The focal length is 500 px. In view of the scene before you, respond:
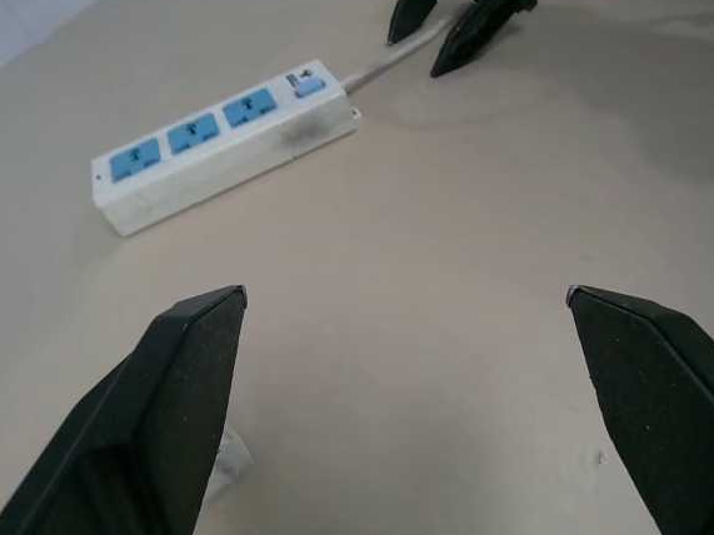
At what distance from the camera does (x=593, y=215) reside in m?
0.255

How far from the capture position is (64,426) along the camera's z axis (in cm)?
6.2

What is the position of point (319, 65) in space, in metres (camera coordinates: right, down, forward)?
(-0.027, -0.144, 0.350)

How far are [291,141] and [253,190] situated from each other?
0.042m

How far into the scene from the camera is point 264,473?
0.213 metres

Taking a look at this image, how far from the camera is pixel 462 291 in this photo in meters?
0.247

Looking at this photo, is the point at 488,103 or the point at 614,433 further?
the point at 488,103

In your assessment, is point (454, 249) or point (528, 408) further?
point (454, 249)

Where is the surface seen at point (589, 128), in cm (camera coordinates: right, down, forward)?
(14.0, -8.4, 29.5)

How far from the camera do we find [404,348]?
23.5 cm

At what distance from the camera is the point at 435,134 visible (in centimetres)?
32.6

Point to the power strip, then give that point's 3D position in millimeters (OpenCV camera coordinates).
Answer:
(215,144), at (-92, -80, 320)

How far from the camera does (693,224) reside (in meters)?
0.239

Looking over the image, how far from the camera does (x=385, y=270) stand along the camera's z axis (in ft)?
0.874

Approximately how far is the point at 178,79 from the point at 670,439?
19.05 inches

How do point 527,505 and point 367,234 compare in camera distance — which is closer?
point 527,505

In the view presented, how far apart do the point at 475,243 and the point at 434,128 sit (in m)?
0.105

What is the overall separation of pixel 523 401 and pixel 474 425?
23 mm
